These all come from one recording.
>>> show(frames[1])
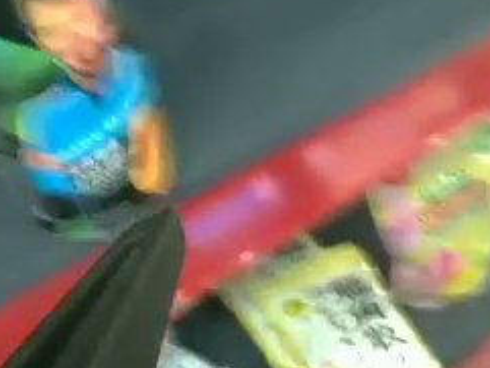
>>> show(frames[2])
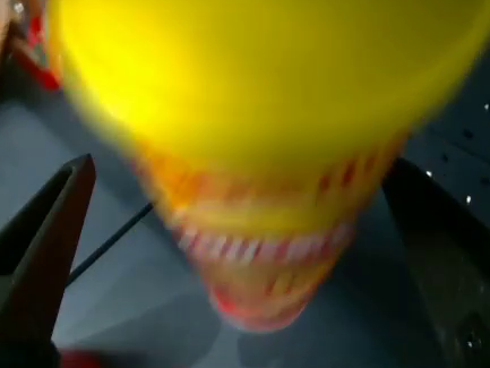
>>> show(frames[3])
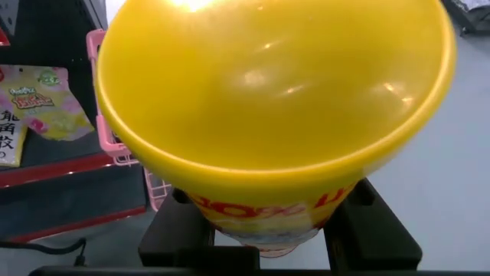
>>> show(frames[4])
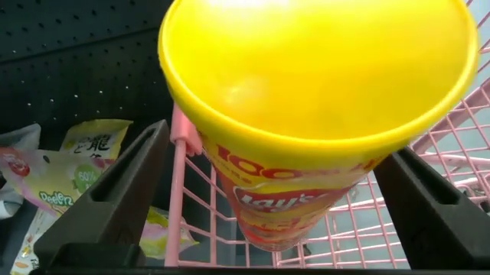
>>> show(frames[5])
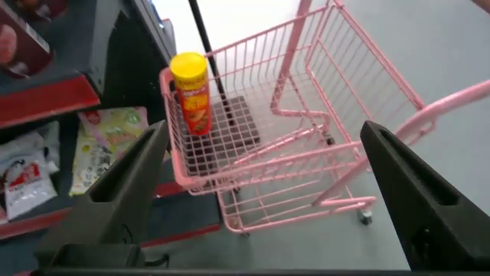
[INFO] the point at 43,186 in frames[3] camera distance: 0.950 m
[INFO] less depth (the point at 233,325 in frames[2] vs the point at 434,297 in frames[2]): The point at 434,297 in frames[2]
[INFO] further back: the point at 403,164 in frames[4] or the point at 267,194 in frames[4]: The point at 403,164 in frames[4]
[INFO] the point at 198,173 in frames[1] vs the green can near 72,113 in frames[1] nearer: The green can near 72,113 in frames[1]
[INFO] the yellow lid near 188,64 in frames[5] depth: 0.464 m
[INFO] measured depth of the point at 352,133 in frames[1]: 0.328 m
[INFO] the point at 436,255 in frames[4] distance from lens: 0.070 m
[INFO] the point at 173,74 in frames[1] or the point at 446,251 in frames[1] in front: The point at 173,74 in frames[1]
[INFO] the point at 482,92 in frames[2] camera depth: 0.197 m
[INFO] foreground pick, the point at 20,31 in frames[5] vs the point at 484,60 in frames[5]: The point at 20,31 in frames[5]
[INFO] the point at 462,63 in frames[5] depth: 1.449 m
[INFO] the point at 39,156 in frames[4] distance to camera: 0.212 m
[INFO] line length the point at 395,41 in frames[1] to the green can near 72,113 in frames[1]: 0.181 m
